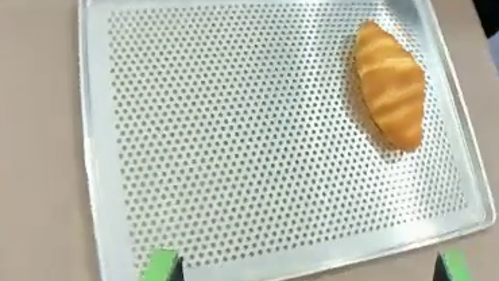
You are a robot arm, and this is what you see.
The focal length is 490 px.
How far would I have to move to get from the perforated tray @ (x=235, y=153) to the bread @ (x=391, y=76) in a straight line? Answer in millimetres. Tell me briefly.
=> Best guess: 172 mm.
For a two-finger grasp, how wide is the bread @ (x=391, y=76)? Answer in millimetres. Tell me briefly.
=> Best guess: 66 mm.
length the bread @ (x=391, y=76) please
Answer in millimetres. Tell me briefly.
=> Around 130 mm long.
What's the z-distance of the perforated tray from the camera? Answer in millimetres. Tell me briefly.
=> I'd say 453 mm.
